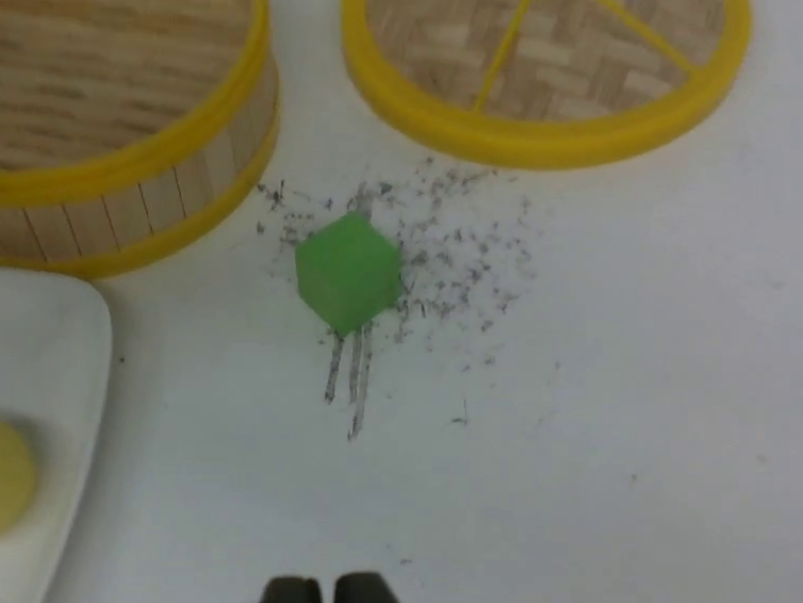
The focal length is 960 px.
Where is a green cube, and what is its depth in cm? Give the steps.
Pixel: (344, 256)
Edge pixels: (305, 301), (392, 244)
Size in the image = √((392 − 305)² + (301 − 244)²) = 104 px
Physical size ≈ 4.8 cm
Distance from the camera = focal length × physical size / size in the image = 960 × 4.8 / 104 = 44.3 cm
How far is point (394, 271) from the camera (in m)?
0.434
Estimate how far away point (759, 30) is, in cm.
53.1
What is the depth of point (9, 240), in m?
0.455
